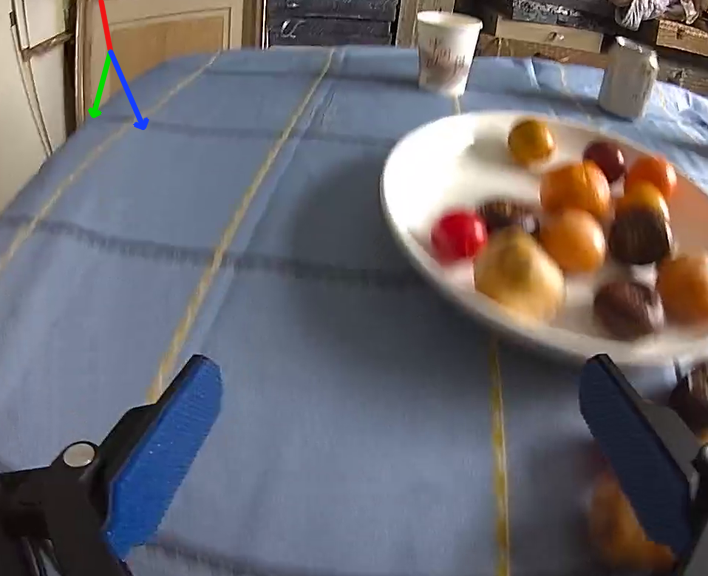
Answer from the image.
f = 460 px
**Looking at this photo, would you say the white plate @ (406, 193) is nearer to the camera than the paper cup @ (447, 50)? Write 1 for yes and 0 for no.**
1

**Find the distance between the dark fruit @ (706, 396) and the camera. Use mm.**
Somewhere near 164 millimeters.

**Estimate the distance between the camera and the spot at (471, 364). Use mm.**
Roughly 214 millimeters from the viewpoint.

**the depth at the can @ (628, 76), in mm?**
I'd say 408 millimeters.

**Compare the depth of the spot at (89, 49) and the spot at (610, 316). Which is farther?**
the spot at (89, 49)

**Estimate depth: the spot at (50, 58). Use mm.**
It's about 1069 millimeters away.

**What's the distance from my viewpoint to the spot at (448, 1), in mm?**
Approximately 1119 millimeters.

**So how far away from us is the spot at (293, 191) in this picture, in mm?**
Maybe 316 millimeters.

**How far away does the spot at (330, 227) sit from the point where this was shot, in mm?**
Roughly 288 millimeters from the viewpoint.

